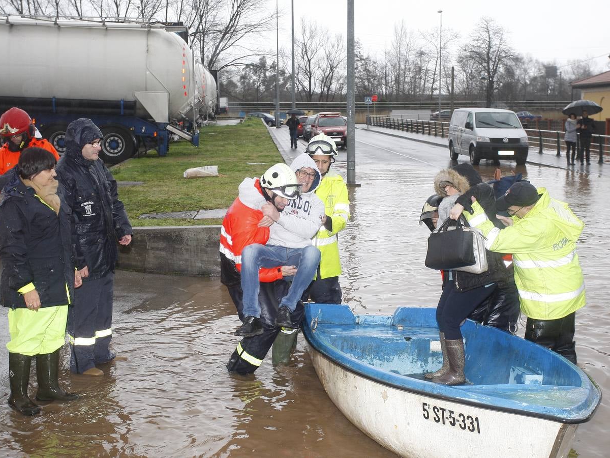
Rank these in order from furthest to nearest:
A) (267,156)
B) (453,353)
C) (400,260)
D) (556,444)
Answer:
(267,156), (400,260), (453,353), (556,444)

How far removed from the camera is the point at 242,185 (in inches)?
211

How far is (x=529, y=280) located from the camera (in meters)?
4.88

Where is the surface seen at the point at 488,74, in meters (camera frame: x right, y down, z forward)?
(18.70, -15.79, 71.17)

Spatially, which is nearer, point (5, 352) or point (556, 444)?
point (556, 444)

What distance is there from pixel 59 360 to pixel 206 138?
29.8 meters

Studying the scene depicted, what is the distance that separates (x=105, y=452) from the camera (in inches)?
177

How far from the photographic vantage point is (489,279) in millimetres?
4821

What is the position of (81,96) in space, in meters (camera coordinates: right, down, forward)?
(-6.30, -3.71, 19.89)

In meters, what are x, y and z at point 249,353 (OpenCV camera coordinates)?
(-0.44, 0.99, 5.57)

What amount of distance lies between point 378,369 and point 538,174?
1783 cm

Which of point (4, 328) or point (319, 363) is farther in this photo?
point (4, 328)

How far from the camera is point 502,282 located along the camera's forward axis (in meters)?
5.32

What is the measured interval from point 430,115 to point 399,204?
198ft

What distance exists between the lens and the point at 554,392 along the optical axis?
3.89 meters

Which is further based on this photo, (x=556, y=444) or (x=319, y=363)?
(x=319, y=363)

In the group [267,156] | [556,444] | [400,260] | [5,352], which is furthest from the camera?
[267,156]

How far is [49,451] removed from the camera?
14.8 ft

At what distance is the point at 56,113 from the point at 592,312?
657 inches

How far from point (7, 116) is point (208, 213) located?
16.6ft

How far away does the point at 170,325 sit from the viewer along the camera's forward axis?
7.11m

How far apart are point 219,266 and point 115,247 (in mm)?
3111

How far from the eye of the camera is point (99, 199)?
574 centimetres
